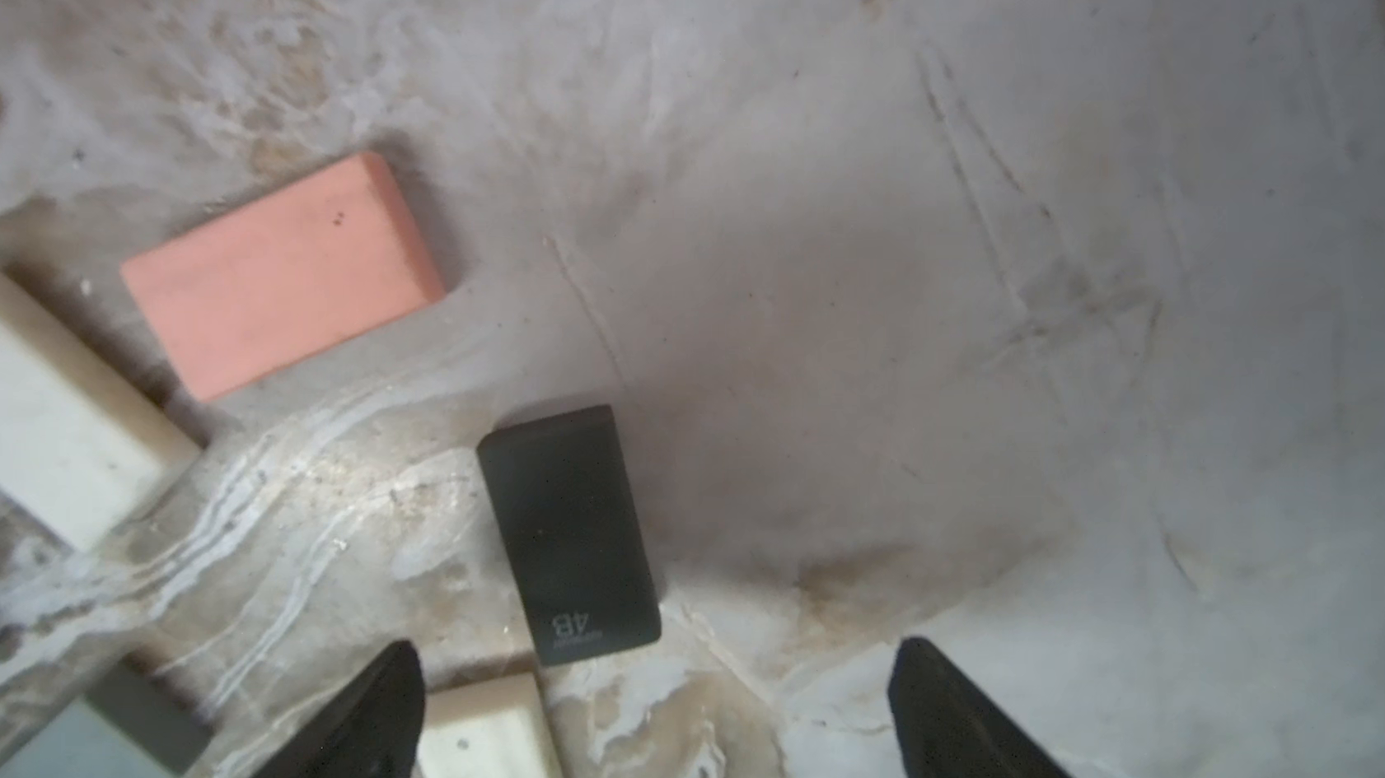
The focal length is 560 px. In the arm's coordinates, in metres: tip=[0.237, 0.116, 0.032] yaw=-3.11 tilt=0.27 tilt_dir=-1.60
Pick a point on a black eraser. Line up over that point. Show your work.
Black eraser: at (573, 533)
Where the gripper would land: (662, 622)
Gap right in the picture ~ -0.016 m
Gap up in the picture ~ 0.018 m
Picture right, in the arm's axes = (cos(yaw), sin(yaw)) = (cos(-3.11), sin(-3.11)) = (-1.000, -0.032)
Picture up, in the arm's axes = (-sin(yaw), cos(yaw)) = (0.032, -1.000)
Move = gap right * picture right + gap up * picture up = -0.016 * (-1.000, -0.032) + 0.018 * (0.032, -1.000) = (0.017, -0.017) m
Goal = tip + move = (0.237, 0.116) + (0.017, -0.017) = (0.254, 0.099) m
Distance to move = sqrt(0.017**2 + (-0.017)**2) = 0.024 m
Already lined up (within 0.02 m)? 0.024 >= 0.02, so no
